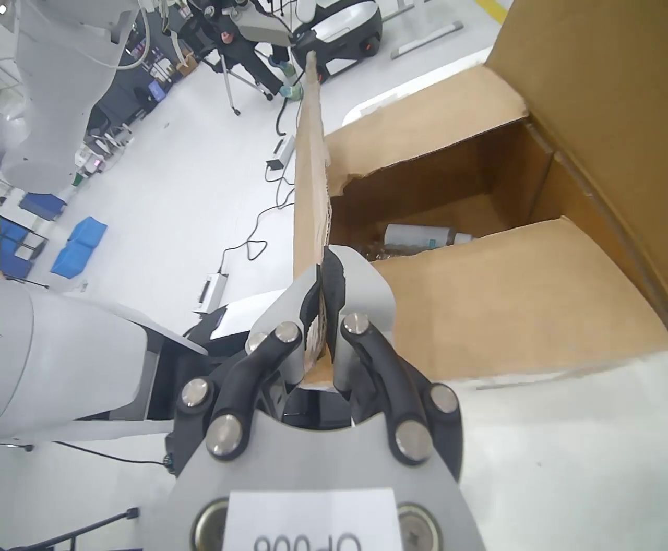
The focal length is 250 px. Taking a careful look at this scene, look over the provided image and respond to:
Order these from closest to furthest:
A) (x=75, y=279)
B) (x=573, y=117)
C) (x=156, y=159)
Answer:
(x=573, y=117)
(x=75, y=279)
(x=156, y=159)

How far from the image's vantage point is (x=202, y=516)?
47 millimetres

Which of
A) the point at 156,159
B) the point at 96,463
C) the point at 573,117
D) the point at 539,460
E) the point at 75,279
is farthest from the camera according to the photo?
the point at 156,159

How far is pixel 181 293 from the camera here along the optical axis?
1658 mm

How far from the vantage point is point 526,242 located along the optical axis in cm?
17.9

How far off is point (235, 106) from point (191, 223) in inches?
58.75

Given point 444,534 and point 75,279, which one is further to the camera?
point 75,279

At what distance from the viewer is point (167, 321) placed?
1.605 metres

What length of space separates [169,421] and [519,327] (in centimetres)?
71.8

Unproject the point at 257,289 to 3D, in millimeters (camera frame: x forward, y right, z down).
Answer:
(1353, -350, 109)

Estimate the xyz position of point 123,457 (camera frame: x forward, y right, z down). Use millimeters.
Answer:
(1212, -1009, 961)

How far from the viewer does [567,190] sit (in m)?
0.185

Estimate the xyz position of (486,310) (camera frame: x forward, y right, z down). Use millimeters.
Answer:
(166, 114, 28)

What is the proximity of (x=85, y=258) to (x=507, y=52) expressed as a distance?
3.696m

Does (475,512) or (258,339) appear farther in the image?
(475,512)

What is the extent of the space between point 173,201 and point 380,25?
7.287ft

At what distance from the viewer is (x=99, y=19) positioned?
0.783 ft

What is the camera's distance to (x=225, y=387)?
6.8 cm

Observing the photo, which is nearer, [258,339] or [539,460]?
[258,339]

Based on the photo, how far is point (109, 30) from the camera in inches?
10.08

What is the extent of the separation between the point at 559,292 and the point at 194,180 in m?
2.636

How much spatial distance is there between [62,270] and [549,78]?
3847 millimetres

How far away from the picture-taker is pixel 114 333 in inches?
16.87
